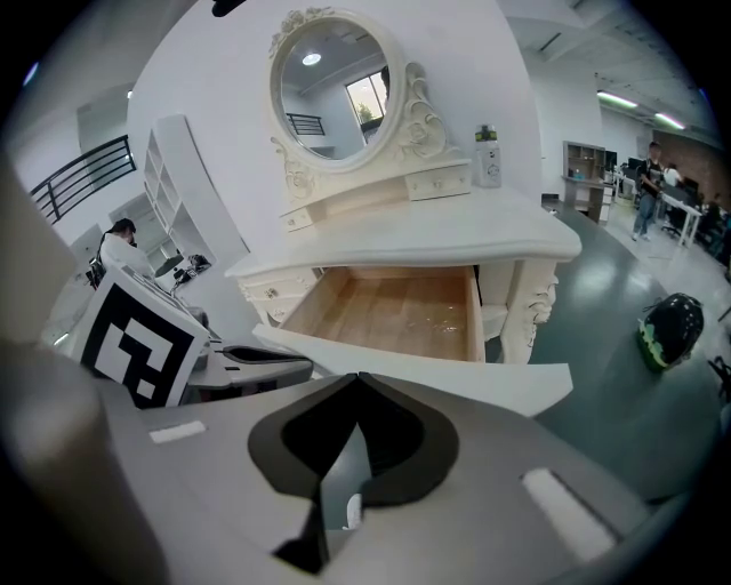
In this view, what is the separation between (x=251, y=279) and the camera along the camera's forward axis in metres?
0.497

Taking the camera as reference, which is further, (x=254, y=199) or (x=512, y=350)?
(x=254, y=199)

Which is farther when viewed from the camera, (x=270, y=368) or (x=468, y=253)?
(x=468, y=253)

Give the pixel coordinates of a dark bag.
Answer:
(667,331)

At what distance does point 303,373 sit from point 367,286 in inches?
11.59

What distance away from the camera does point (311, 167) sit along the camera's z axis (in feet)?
1.910

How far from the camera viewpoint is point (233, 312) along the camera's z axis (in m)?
1.060

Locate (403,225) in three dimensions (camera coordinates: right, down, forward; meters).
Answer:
(0.077, -0.125, 0.321)

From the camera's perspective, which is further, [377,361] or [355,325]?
[355,325]

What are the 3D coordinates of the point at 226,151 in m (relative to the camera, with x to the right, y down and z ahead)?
(-0.793, -0.795, 0.668)

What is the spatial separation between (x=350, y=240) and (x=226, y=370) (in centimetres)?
30.5

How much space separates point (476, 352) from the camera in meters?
0.152

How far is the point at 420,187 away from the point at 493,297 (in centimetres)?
33.4

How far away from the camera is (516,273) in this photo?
226 millimetres

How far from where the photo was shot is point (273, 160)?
0.639 m

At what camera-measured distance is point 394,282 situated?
1.336ft

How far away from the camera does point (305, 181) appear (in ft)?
2.073

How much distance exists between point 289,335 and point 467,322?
0.900 feet
